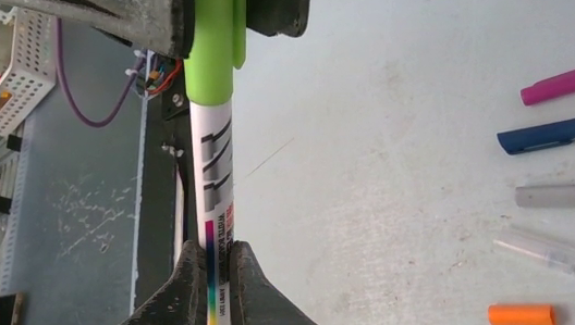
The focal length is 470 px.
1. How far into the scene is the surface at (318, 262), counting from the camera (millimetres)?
362
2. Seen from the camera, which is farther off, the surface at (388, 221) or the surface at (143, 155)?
surface at (143, 155)
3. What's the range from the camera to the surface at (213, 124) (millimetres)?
112
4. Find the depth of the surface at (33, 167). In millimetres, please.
747
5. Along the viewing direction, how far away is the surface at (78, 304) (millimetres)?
537
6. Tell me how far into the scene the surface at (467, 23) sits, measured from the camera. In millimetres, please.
353
